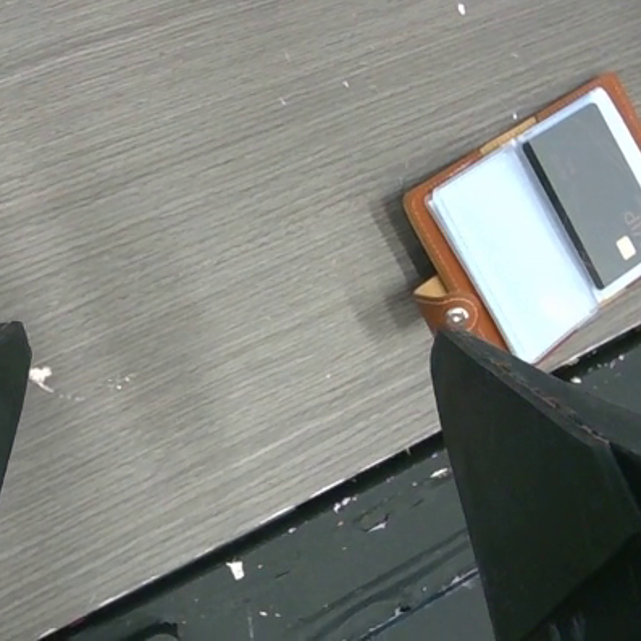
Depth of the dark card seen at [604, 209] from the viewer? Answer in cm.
It's 35.7 centimeters away.

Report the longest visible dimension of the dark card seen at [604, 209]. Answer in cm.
Best guess, 8.4 centimeters.

